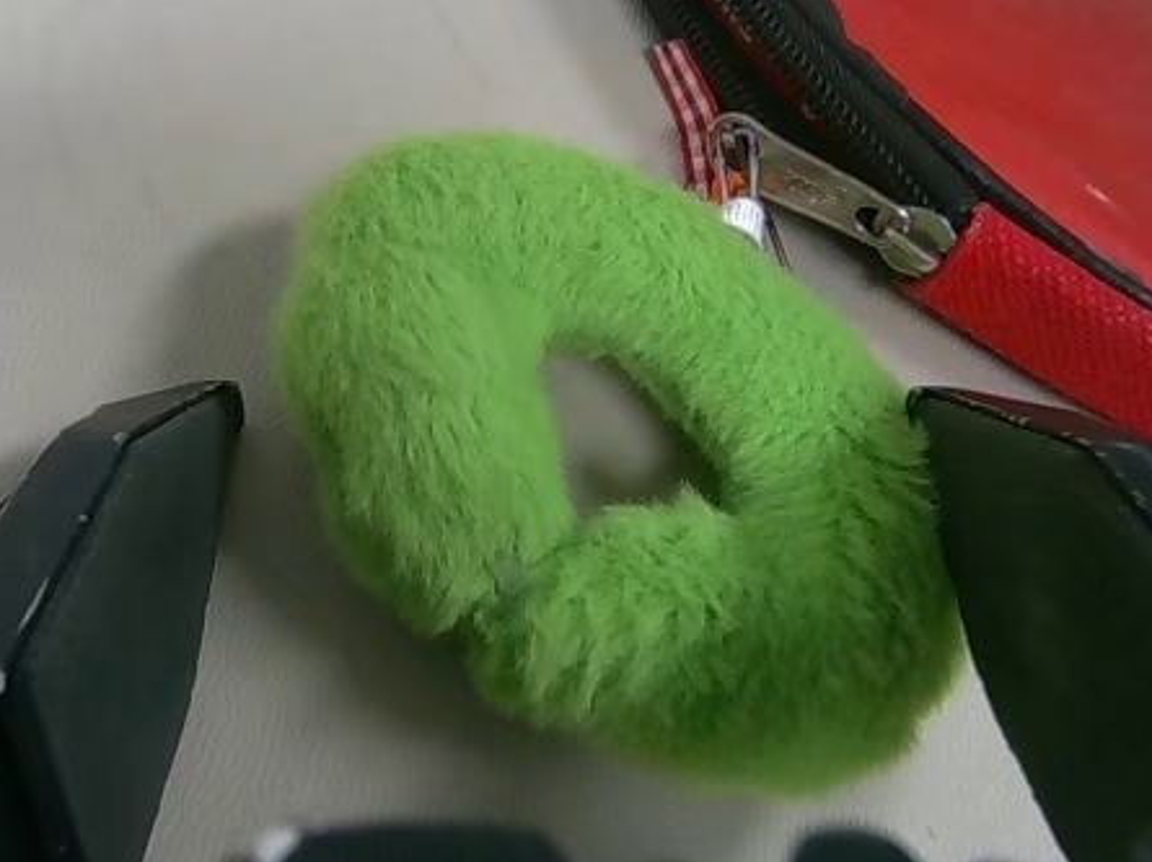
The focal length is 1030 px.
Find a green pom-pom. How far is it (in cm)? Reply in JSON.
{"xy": [762, 638], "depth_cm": 8.8}
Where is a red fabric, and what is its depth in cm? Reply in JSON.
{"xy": [1021, 296], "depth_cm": 12.5}
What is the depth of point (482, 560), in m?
0.085
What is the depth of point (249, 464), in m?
0.106
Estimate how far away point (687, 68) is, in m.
0.139
